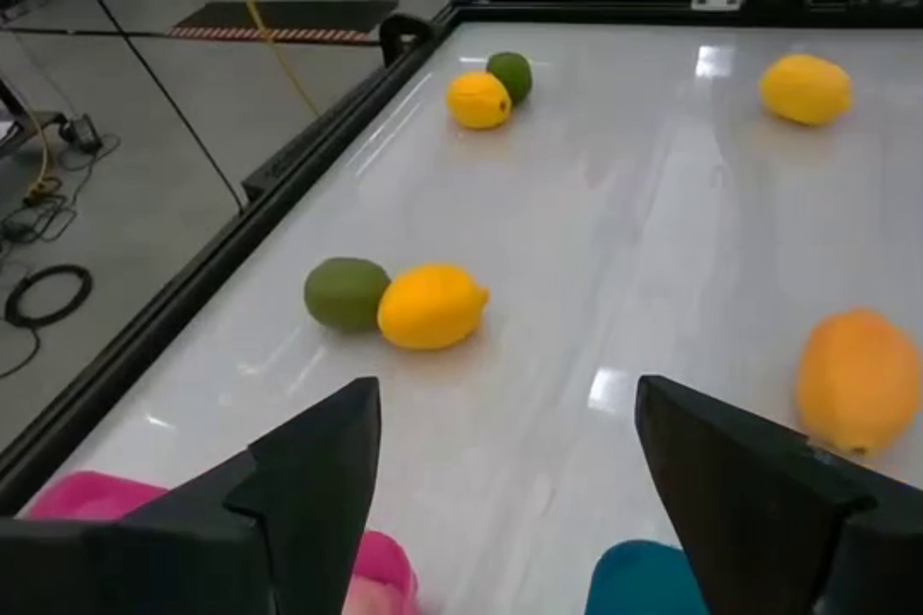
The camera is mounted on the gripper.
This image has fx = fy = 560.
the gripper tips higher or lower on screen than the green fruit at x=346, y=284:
lower
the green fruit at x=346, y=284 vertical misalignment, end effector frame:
5.0 centimetres down
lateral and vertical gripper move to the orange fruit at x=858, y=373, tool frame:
17.9 centimetres right, 5.9 centimetres down
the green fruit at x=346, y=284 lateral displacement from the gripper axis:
8.3 centimetres left
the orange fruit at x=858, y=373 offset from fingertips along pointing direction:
13.7 centimetres
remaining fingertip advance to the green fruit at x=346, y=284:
24.9 centimetres
